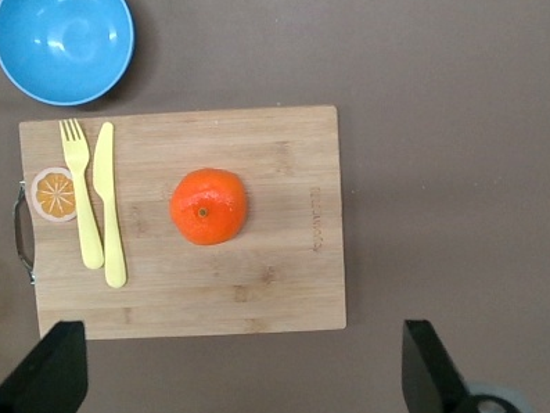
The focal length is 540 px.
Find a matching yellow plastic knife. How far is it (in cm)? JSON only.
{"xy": [104, 178], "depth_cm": 55.5}
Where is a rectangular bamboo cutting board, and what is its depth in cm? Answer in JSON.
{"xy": [273, 279], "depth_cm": 56.7}
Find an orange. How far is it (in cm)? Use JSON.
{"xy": [209, 203], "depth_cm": 50.0}
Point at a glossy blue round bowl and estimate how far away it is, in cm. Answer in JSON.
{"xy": [61, 20], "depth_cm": 54.4}
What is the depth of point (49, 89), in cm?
52.5
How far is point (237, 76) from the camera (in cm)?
56.2
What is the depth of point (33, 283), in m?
0.571
